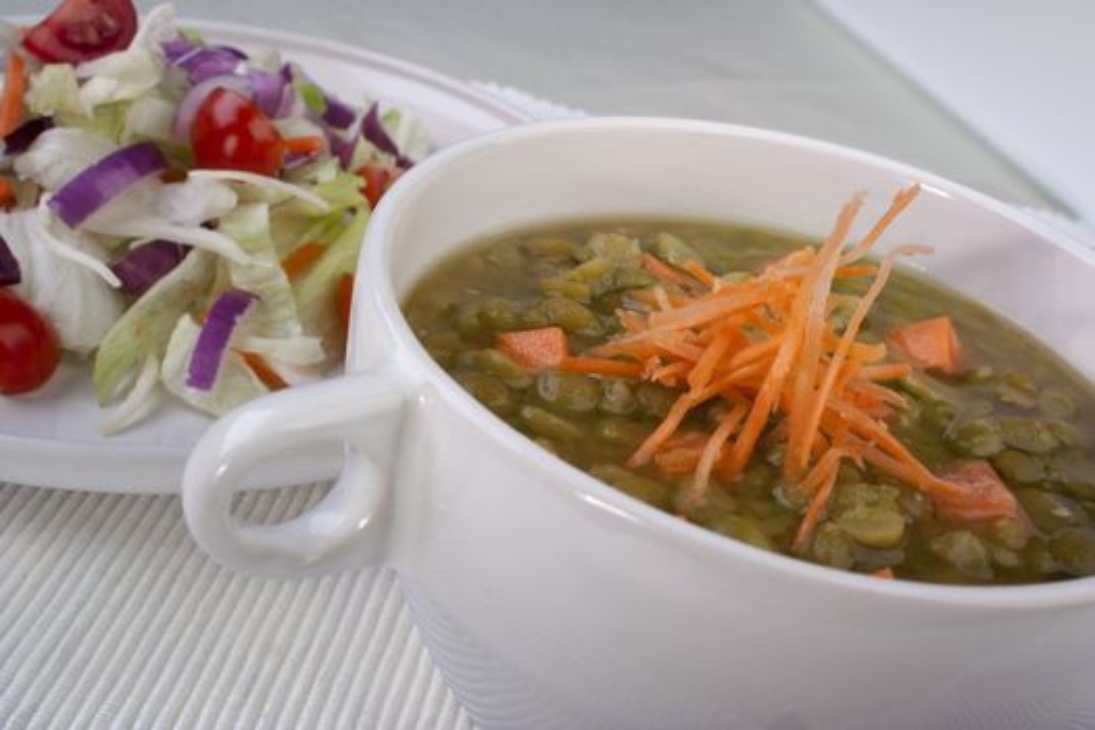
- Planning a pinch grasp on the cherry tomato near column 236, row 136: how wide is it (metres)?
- The cherry tomato near column 236, row 136: about 0.021 metres.
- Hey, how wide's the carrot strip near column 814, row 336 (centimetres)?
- About 0.3 centimetres.
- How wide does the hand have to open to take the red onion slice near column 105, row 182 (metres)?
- Close to 0.008 metres.
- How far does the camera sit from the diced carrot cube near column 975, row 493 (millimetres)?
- Approximately 291 millimetres.
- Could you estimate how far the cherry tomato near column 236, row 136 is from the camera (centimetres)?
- That's 43.4 centimetres.
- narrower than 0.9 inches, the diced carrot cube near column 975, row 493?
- Yes
